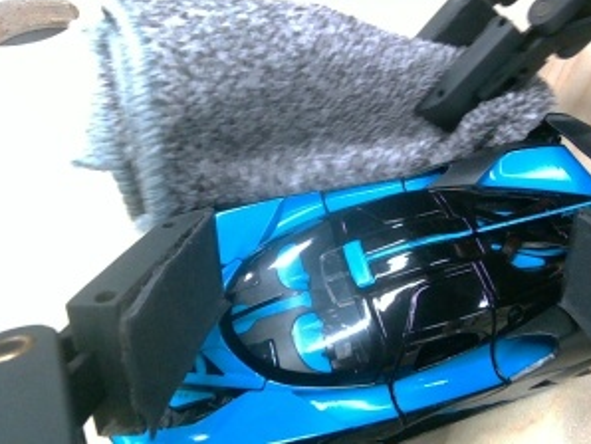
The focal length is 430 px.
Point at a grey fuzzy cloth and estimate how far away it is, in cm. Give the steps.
Pixel: (262, 92)
Opposite edges: (96, 107), (530, 127)
Span in the image = √((530 - 96)² + (127 - 107)²) = 434 px
Physical span ≈ 12.6 cm
Depth = focal length · physical span / span in the image = 430 · 12.6 / 434 = 12.5 cm
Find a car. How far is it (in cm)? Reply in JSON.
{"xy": [395, 328], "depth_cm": 9.5}
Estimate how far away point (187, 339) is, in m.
0.077
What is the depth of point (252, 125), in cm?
12.0
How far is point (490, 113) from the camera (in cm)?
13.7
